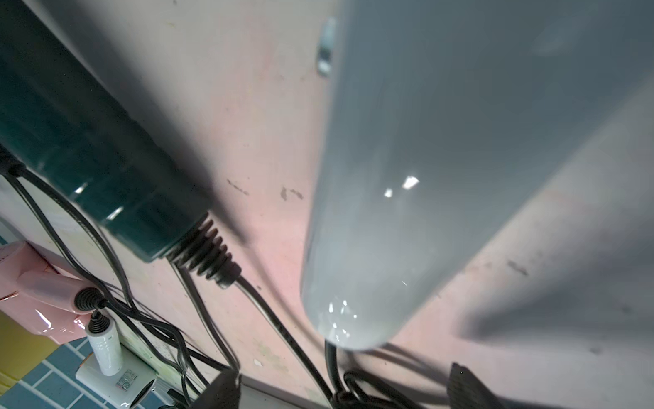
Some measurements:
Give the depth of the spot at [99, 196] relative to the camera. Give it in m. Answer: 0.098 m
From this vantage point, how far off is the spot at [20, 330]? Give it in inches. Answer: 16.5 in
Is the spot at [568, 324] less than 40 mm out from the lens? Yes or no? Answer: No
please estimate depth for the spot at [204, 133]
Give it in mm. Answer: 103 mm
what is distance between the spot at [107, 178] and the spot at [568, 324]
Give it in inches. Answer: 5.9 in
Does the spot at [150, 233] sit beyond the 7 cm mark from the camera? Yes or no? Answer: Yes
